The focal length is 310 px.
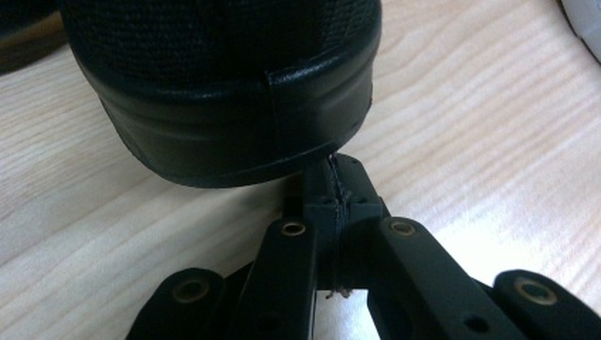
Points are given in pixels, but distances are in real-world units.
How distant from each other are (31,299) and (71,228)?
23mm

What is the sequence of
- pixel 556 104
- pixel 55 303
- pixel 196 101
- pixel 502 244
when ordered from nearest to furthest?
pixel 196 101 → pixel 55 303 → pixel 502 244 → pixel 556 104

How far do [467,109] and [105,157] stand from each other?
0.473 ft

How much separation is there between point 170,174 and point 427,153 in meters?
0.095

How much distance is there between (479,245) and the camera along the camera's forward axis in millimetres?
114

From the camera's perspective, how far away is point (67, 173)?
0.106 meters

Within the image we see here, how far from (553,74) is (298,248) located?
0.155m

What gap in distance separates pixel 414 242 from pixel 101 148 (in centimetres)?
10.8

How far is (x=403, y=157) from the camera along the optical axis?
0.399 ft

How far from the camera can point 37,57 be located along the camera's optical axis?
4.60 inches

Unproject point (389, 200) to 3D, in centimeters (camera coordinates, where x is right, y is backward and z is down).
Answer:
(3.3, -11.6, 1.1)

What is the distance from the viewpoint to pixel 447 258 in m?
0.061

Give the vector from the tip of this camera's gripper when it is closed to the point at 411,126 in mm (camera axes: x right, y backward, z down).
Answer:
(36, -12, -25)

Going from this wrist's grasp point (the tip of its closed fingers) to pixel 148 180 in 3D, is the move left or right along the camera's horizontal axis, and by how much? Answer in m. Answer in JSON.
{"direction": "left", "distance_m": 0.063}

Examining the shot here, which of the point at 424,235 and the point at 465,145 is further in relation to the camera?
the point at 465,145

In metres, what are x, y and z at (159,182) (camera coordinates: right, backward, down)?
(-0.050, -0.108, 0.004)

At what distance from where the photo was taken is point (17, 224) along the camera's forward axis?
0.099 m

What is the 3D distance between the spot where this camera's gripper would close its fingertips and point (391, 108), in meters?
0.046

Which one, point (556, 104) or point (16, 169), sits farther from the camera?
point (556, 104)

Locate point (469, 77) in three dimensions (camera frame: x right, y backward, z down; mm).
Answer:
(76, -137, -42)

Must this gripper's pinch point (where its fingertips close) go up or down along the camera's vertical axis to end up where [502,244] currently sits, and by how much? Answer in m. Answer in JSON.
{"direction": "down", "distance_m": 0.020}

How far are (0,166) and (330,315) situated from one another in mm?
123

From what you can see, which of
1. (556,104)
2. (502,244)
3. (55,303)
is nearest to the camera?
(55,303)

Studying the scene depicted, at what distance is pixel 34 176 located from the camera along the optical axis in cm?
10.4

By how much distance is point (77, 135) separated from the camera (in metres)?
0.110

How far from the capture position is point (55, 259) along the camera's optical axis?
0.098 m

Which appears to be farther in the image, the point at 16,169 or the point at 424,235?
the point at 16,169
